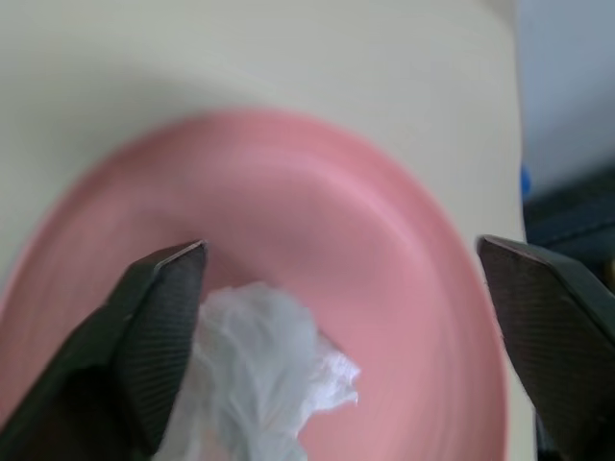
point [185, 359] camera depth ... 8 centimeters
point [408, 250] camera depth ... 20 centimeters
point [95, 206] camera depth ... 13 centimeters
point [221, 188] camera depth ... 16 centimeters
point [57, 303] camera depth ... 11 centimeters
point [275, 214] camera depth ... 17 centimeters
